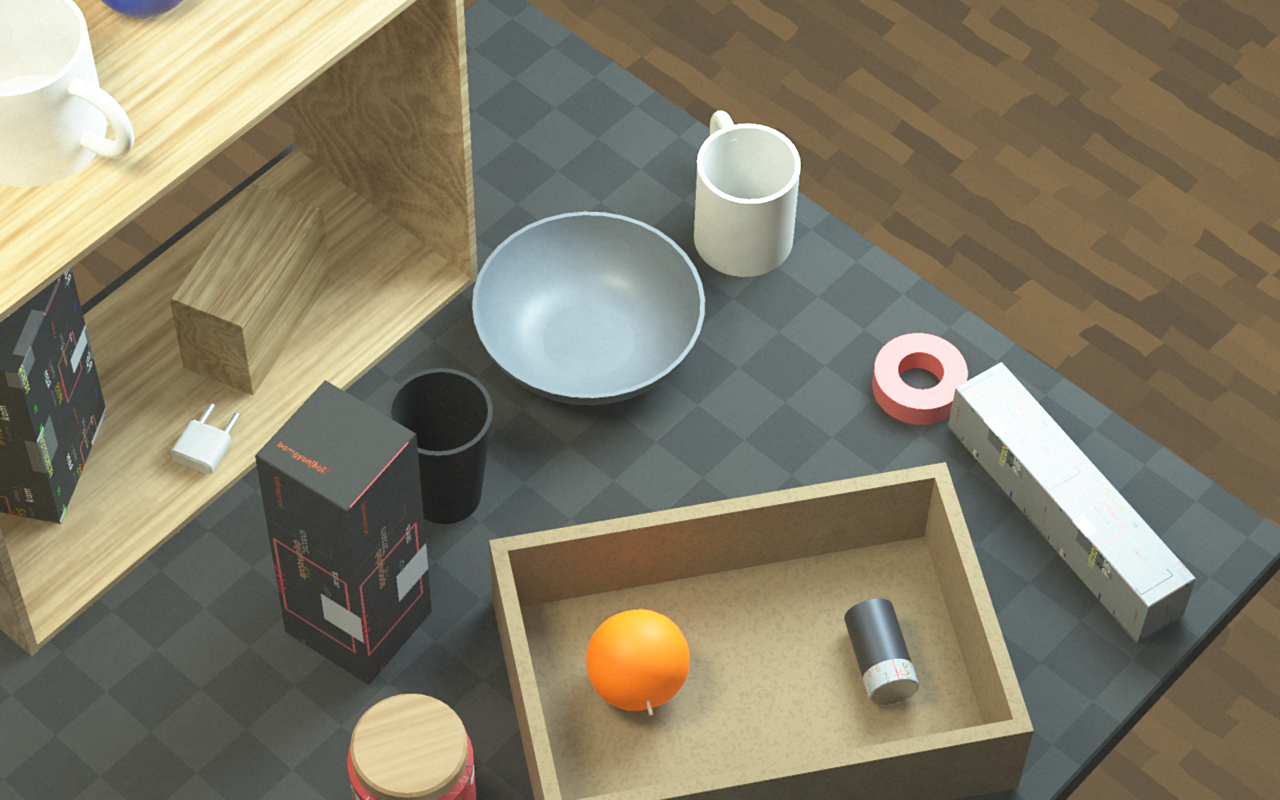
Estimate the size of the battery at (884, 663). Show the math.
Physical size ≈ 6.9 cm
Opposite edges: (864, 601), (897, 703)
Apparent size = √((897 − 864)² + (703 − 601)²) = 107 px
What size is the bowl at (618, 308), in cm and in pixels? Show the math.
Physical size ≈ 15.9 cm
Opposite edges: (473, 308), (704, 308)
Apparent size = 704 − 473 = 231 px
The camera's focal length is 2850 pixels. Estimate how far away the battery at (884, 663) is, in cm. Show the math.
Distance from the camera = focal length × physical size / apparent size = 2850 × 6.9 / 107 = 183.8 cm
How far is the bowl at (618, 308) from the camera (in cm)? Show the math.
Distance from the camera = focal length × physical size / apparent size = 2850 × 15.9 / 231 = 196.2 cm
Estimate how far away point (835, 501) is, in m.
1.834
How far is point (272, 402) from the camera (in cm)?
194.5
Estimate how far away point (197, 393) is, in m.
1.948
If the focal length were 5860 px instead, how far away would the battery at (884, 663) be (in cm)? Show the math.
Distance from the camera = focal length × physical size / apparent size = 5860 × 6.9 / 107 = 377.9 cm
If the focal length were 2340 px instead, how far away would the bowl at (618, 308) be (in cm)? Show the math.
Distance from the camera = focal length × physical size / apparent size = 2340 × 15.9 / 231 = 161.1 cm
